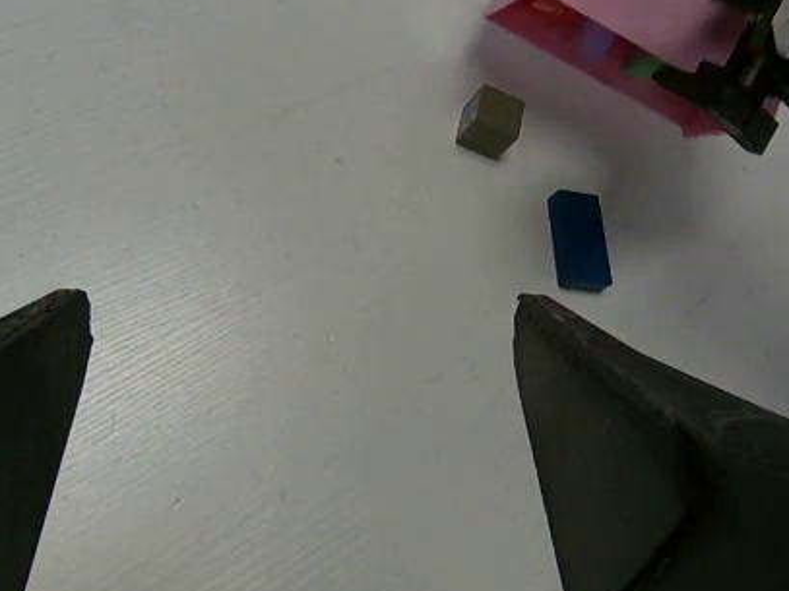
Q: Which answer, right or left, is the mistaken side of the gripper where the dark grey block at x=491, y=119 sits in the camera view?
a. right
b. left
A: b
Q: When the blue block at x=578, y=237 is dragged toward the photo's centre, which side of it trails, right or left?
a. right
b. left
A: a
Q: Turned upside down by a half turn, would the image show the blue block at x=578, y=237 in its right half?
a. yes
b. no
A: b
